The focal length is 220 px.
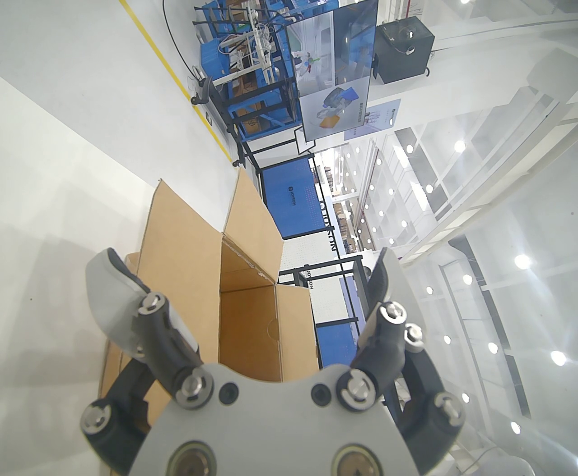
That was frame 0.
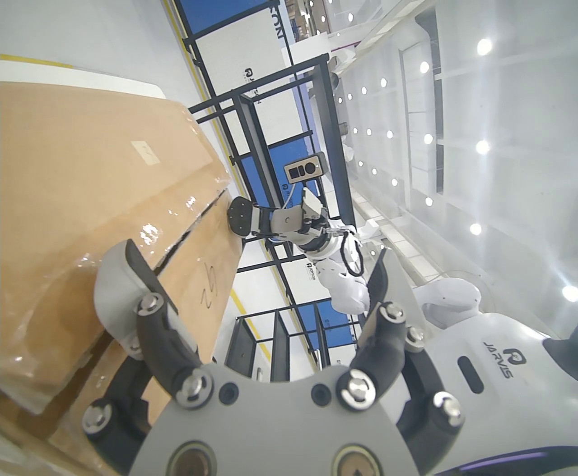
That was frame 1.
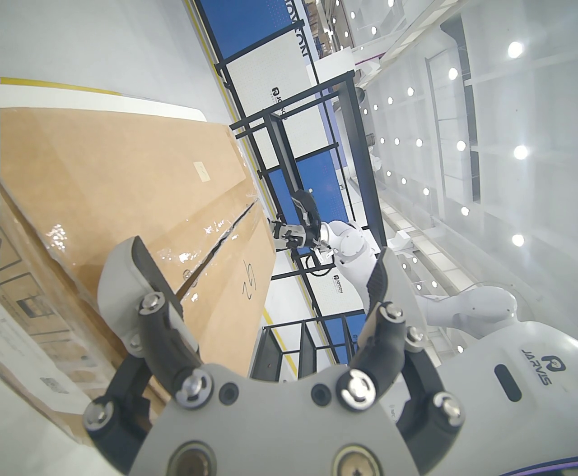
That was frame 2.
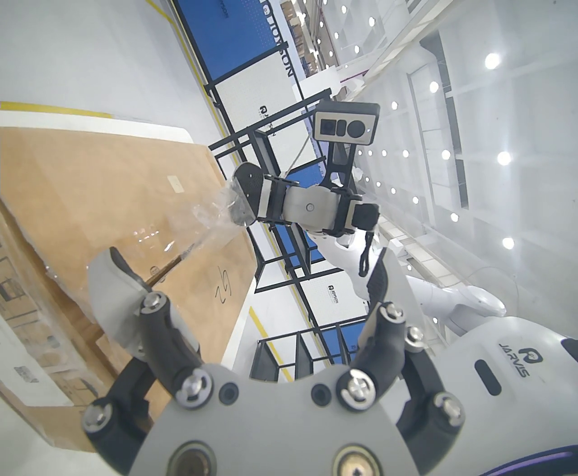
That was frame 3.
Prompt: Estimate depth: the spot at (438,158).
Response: ~14 feet.

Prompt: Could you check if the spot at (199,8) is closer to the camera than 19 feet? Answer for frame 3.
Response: Yes.

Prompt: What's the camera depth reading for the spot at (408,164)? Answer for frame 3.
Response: ~16 feet.

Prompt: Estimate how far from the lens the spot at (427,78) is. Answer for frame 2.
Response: ~13 feet.

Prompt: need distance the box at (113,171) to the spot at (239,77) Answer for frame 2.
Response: ~11 feet.

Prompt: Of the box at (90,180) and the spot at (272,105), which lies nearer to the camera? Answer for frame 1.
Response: The box at (90,180).

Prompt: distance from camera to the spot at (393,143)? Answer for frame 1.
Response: ~15 feet.

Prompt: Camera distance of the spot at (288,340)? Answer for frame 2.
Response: ~8 feet.

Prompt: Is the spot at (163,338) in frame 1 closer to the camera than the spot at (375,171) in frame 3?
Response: Yes.

